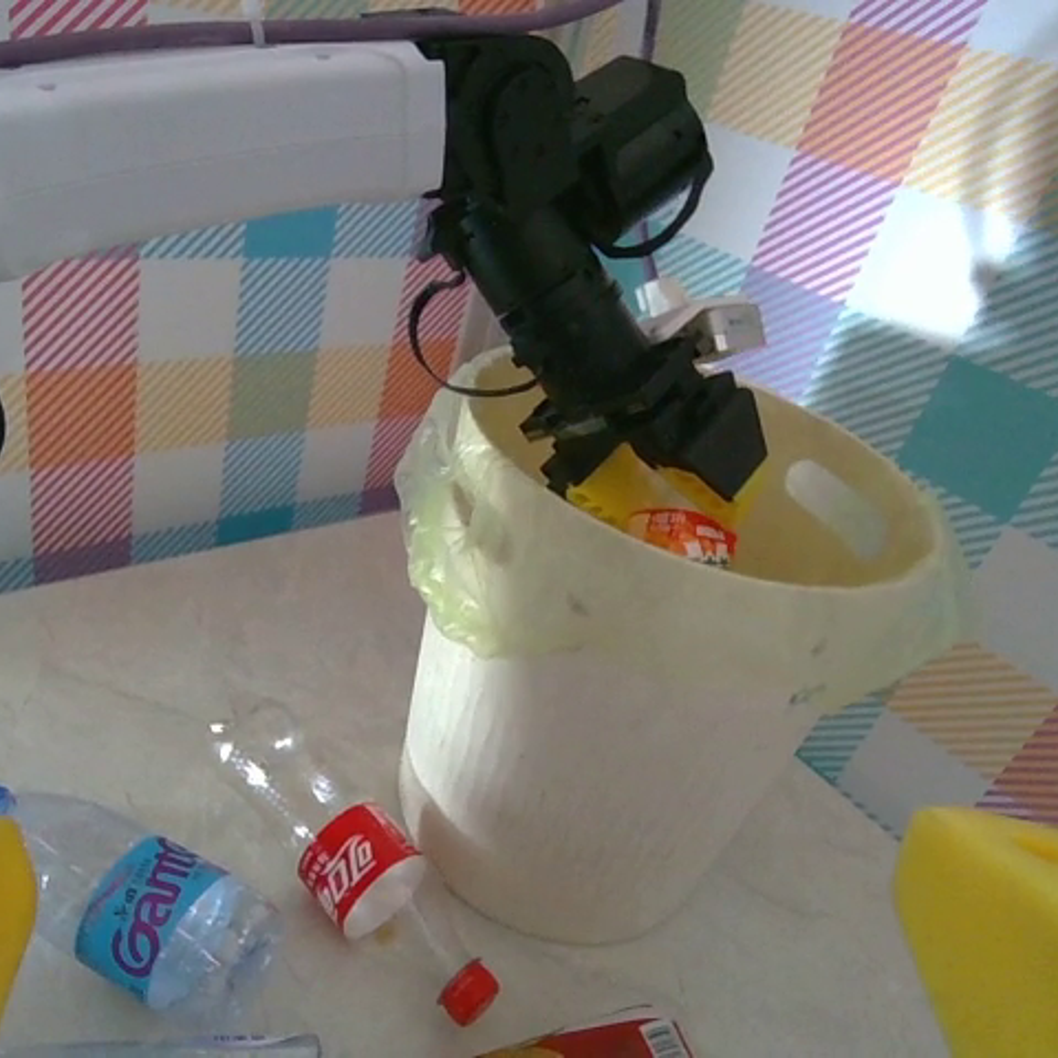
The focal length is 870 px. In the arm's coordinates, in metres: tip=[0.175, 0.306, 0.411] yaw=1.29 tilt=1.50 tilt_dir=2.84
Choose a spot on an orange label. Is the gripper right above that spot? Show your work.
Orange label: at (691, 534)
Spot straight below the gripper: below the picture
Error right in the picture ≈ 0.144 m
Error up in the picture ≈ 0.302 m
Picture right, in the arm's axes = (cos(yaw), sin(yaw)) = (cos(1.29), sin(1.29)) = (0.277, 0.961)
Picture up, in the arm's axes = (-sin(yaw), cos(yaw)) = (-0.961, 0.277)
Move = error right × picture right + error up × picture up = 0.144 × (0.277, 0.961) + 0.302 × (-0.961, 0.277) = (-0.250, 0.222) m
New position = tip + move = (0.175, 0.306) + (-0.250, 0.222) = (-0.075, 0.528) m
Distance to move = √((-0.250)² + 0.222²) = 0.334 m
Lined up (within 0.02 m)? 0.334 ≥ 0.02, so no
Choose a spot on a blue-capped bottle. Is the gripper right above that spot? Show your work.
Blue-capped bottle: at (153, 915)
Spot straight below the gripper: below the picture
Error right in the picture ≈ -0.077 m
Error up in the picture ≈ 0.204 m
Picture right, in the arm's axes = (cos(yaw), sin(yaw)) = (cos(1.29), sin(1.29)) = (0.277, 0.961)
Picture up, in the arm's axes = (-sin(yaw), cos(yaw)) = (-0.961, 0.277)
Move = error right × picture right + error up × picture up = -0.077 × (0.277, 0.961) + 0.204 × (-0.961, 0.277) = (-0.217, -0.017) m
New position = tip + move = (0.175, 0.306) + (-0.217, -0.017) = (-0.042, 0.289) m
Distance to move = √((-0.217)² + (-0.017)²) = 0.218 m
Lined up (within 0.02 m)? 0.218 ≥ 0.02, so no
